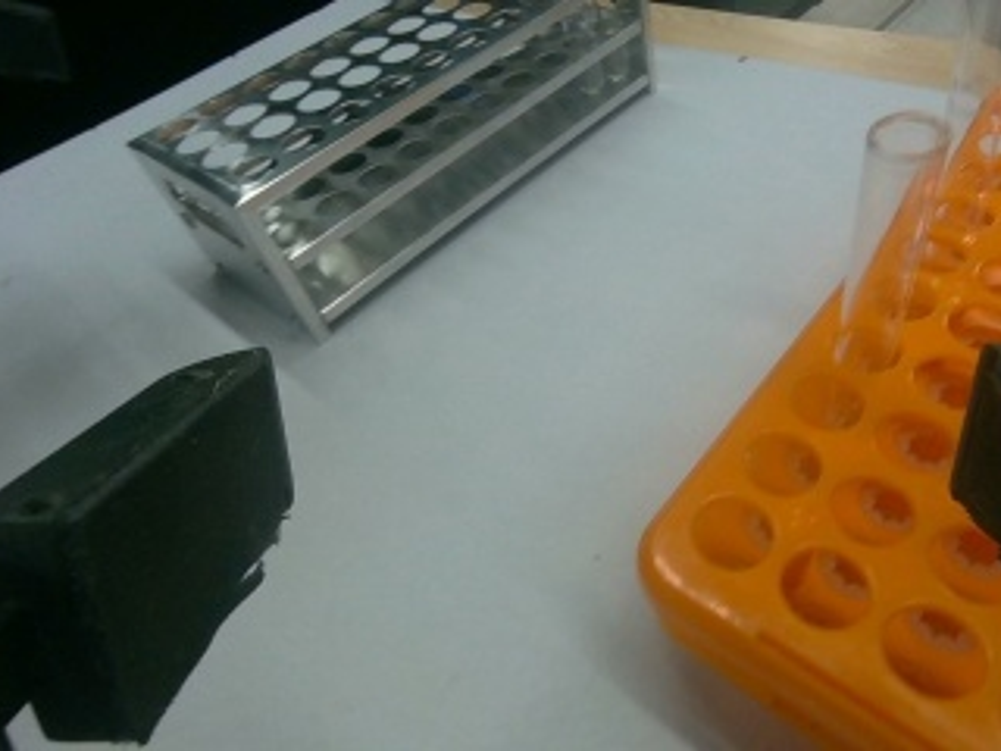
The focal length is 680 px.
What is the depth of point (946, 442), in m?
0.161
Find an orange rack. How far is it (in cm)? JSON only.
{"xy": [833, 586], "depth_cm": 14.5}
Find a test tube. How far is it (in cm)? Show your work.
Position in the image: (911, 132)
Edge pixels: (856, 233), (920, 248)
Apparent span = sqrt((920 - 856)^2 + (248 - 233)^2) = 66 px
Real span: about 1.4 cm
Distance from the camera = focal length * real span / apparent span = 680 * 1.4 / 66 = 14.4 cm
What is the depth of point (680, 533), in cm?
15.6
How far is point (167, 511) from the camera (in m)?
0.065
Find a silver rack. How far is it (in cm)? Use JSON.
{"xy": [336, 164], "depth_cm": 28.9}
